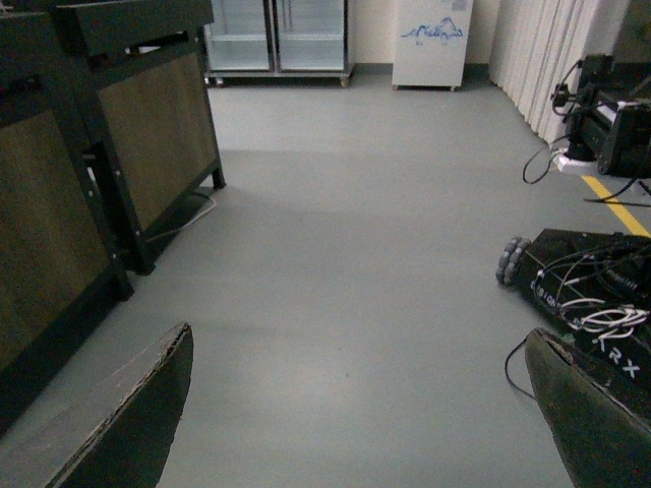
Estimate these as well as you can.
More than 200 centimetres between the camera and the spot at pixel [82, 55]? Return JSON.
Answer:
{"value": false}
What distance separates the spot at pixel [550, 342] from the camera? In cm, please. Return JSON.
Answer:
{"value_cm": 9.0}
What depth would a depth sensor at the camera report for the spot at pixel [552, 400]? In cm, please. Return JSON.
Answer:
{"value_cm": 8.8}
